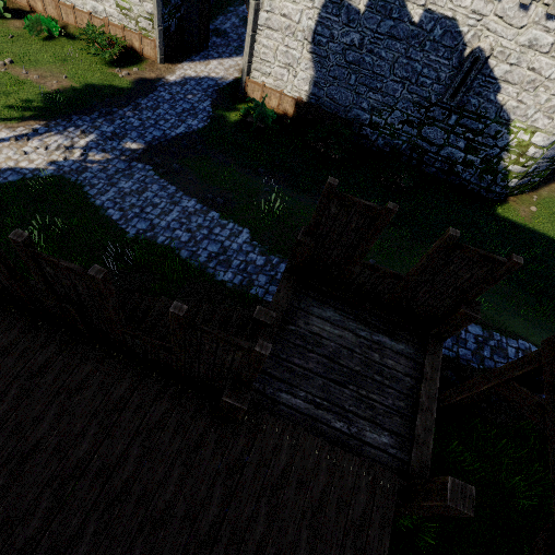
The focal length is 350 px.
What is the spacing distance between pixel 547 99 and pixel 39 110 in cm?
2166

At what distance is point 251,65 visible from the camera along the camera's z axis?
18.2 metres

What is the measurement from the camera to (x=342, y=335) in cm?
647

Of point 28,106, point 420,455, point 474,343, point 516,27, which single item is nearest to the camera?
point 420,455

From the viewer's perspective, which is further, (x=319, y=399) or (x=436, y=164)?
(x=436, y=164)

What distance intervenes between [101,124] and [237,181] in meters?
7.05

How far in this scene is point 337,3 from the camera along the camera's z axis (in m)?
15.3

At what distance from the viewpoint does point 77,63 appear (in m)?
18.0

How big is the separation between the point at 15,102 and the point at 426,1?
17.6 metres

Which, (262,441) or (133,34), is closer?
(262,441)

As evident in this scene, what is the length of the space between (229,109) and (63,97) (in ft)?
25.3

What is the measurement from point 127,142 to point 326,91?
32.5ft

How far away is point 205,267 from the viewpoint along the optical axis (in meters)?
11.3

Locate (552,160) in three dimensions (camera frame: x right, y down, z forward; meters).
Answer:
(13.20, -5.55, 17.85)

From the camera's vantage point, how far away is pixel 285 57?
17.4 m

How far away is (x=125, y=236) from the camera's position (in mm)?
11992

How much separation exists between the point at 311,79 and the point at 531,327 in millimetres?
14503

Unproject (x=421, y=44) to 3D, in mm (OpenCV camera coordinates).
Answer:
(5910, -9592, 15360)

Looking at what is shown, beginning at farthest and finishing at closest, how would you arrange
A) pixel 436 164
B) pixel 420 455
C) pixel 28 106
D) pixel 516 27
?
pixel 436 164, pixel 28 106, pixel 516 27, pixel 420 455

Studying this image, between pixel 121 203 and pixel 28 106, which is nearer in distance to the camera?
pixel 121 203

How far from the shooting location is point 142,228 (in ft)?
40.3

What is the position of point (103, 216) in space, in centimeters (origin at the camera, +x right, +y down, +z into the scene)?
(-636, -213, 1253)

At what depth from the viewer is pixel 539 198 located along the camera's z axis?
20.0 metres
